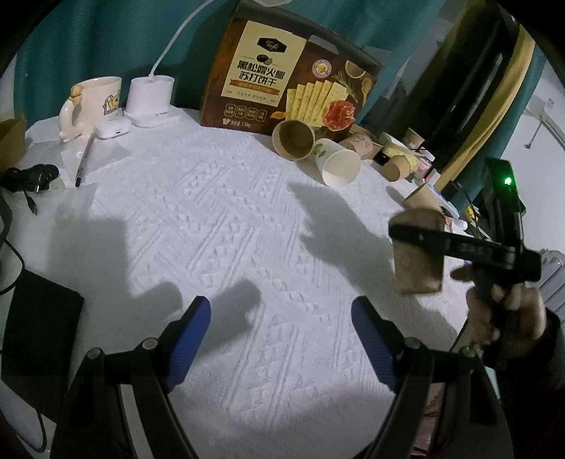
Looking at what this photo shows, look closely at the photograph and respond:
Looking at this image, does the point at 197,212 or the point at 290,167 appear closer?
the point at 197,212

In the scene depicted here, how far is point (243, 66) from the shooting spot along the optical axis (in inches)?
10.72

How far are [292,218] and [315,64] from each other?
30.3cm

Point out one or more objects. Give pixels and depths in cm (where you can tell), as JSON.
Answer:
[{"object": "mug", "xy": [94, 101]}, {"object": "white cup", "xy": [339, 166], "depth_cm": 33.5}, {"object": "white cloth", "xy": [230, 230], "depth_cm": 21.1}, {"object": "cracker box", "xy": [283, 74], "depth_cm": 30.2}, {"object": "brown cup", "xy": [293, 139], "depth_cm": 36.2}]

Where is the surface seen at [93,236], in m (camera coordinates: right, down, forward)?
(-0.168, -0.004, 0.142)

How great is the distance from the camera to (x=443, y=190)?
0.601 meters

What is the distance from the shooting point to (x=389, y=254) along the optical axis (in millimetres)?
296

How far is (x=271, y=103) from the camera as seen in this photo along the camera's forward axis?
347mm

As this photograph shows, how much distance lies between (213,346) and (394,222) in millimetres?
204

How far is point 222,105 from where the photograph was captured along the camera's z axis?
32.0cm

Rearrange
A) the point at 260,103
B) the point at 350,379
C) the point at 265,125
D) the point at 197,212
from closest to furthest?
the point at 350,379
the point at 197,212
the point at 260,103
the point at 265,125

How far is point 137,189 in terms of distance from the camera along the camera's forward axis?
195mm

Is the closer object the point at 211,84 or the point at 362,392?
the point at 362,392

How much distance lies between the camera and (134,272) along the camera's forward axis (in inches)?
5.68

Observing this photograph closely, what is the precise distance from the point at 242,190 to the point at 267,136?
20.7 cm

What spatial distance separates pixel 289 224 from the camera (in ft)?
0.824

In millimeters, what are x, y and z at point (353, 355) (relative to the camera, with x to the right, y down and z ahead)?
(68, 106, 171)

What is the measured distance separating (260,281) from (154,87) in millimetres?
363
